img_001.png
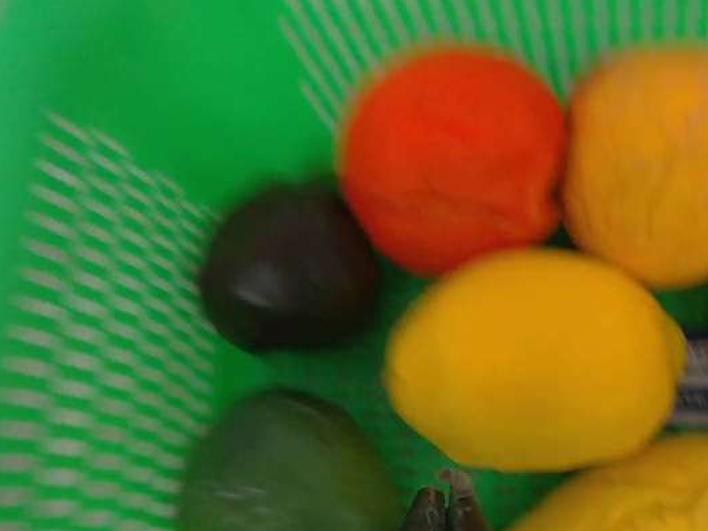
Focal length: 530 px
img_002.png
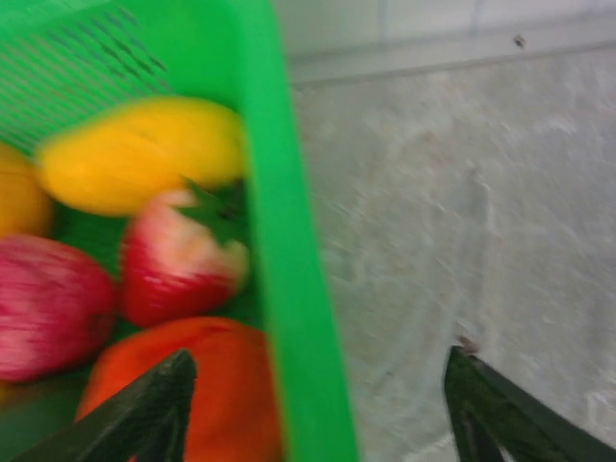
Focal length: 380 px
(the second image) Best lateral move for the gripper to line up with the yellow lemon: left.
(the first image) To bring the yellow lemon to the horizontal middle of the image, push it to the left.
